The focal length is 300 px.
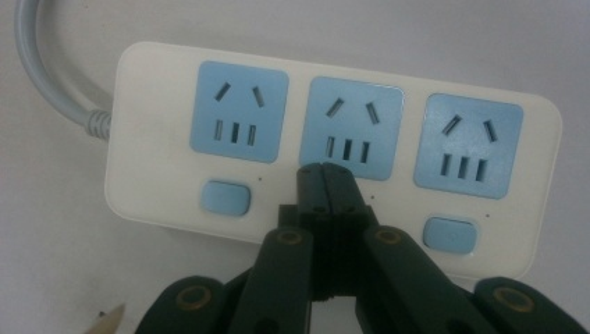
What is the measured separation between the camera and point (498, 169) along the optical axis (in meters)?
0.106

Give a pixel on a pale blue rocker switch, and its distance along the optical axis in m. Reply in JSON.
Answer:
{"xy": [224, 196], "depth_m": 0.113}

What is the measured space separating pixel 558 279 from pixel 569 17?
0.117 metres

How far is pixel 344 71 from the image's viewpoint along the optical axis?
4.28 inches

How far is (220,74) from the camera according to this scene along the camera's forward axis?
0.366ft

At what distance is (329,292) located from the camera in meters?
0.080

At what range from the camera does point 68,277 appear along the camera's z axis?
152 mm

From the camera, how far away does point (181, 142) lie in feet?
0.374

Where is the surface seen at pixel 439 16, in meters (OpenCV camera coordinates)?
(0.064, -0.067, 0.134)

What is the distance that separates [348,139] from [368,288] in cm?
5.5

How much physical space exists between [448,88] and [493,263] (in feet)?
0.214

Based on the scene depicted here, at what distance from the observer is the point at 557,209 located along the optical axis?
0.448 feet

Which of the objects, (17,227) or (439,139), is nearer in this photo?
(439,139)

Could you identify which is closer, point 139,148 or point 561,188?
point 139,148

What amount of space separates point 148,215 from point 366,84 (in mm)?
96

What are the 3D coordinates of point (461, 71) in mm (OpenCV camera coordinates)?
(75, -43, 135)

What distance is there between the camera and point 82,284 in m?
0.152

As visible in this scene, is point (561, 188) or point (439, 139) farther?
point (561, 188)
